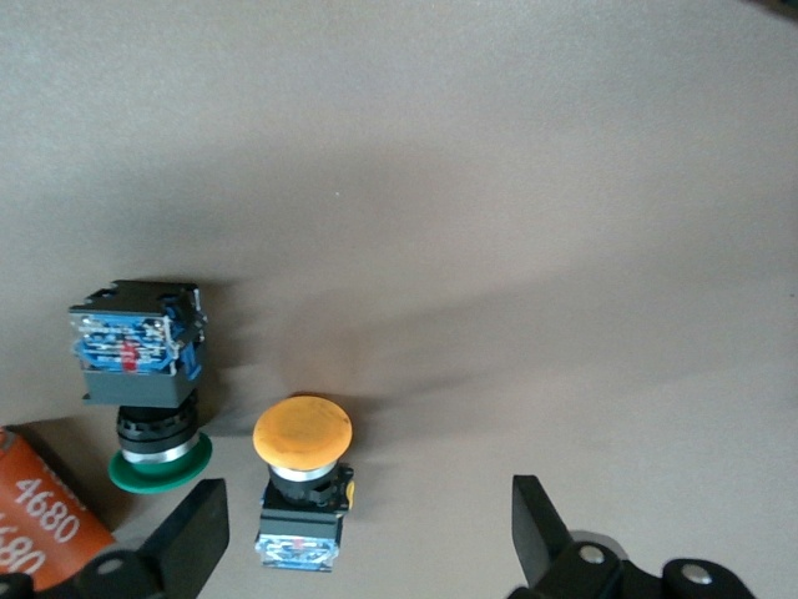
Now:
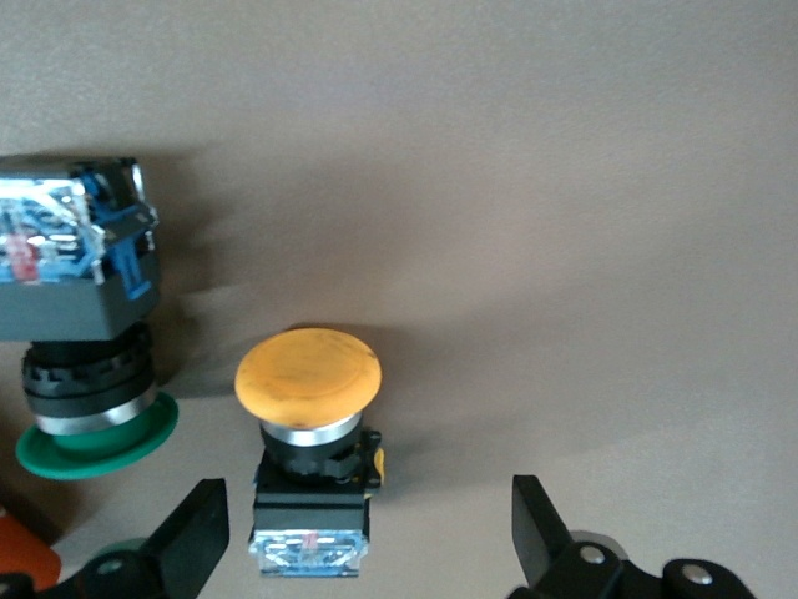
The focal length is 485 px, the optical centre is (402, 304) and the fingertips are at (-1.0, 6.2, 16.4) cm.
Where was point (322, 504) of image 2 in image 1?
[307, 519]
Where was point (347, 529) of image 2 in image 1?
[324, 538]
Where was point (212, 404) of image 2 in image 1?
[237, 442]
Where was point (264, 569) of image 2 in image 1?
[265, 562]
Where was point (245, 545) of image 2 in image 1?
[251, 544]
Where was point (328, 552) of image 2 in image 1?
[310, 553]
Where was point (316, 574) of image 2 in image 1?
[301, 568]
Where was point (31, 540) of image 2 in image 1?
[99, 528]
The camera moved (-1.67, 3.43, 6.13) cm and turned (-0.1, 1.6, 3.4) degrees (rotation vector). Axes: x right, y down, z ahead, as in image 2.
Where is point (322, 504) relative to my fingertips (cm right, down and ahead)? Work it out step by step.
In image 1: (307, 519)
Lens distortion: small
With the camera's turn undone = (307, 519) rotated by (0.1, -1.6, -3.4) degrees = (306, 525)
Disparity in y = 525 − 504 = 21 px
Pixels from centre = 525 − 304 = 221 px
Depth = (focal length × move down − pixels from centre × move ahead) ÷ disparity = (485 × 3.43 − 221 × 6.13) ÷ 21 = (1663.55 − 1354.73) ÷ 21 = 308.82 ÷ 21 = 14.7 cm
Right of the camera = (x − centre x) × depth ÷ focal length = (322 − 402) × 14.7 ÷ 485 = -2.4 cm
Down from the camera = (y − centre y) × depth ÷ focal length = (504 − 304) × 14.7 ÷ 485 = 6.1 cm
Offset = (right, down, depth) − fingertips = (-2.4, 6.1, 14.7) − (-1.0, 6.2, 16.4) = (-1.4, -0.1, -1.7) cm
Between the fingers? yes
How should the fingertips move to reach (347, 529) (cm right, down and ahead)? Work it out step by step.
In image 1: (324, 538)
Lens distortion: small
With the camera's turn undone = (324, 538) rotated by (0.1, -1.6, -3.4) degrees = (324, 543)
Disparity in x = 324 − 347 = -23 px
Pixels from centre = 324 − 402 = -78 px
Depth = (focal length × move right − pixels from centre × move ahead) ÷ disparity = (485 × (-1.67) − (-78) × 6.13) ÷ (-23) = (-809.95 − (-478.14)) ÷ (-23) = -331.81 ÷ (-23) = 14.4 cm
Right of the camera = (x − centre x) × depth ÷ focal length = (347 − 402) × 14.4 ÷ 485 = -1.6 cm
Down from the camera = (y − centre y) × depth ÷ focal length = (529 − 304) × 14.4 ÷ 485 = 6.7 cm
Offset = (right, down, depth) − fingertips = (-1.6, 6.7, 14.4) − (-1.0, 6.2, 16.4) = (-0.6, 0.5, -2.0) cm
Between the fingers? yes
